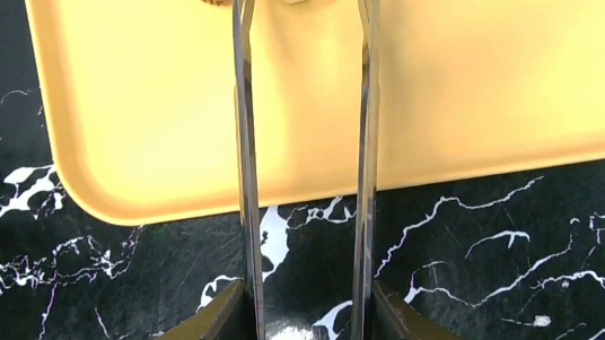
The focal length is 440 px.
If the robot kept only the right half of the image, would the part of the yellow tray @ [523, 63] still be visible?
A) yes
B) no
A)
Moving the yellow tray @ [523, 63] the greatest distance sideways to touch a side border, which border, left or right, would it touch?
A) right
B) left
B)
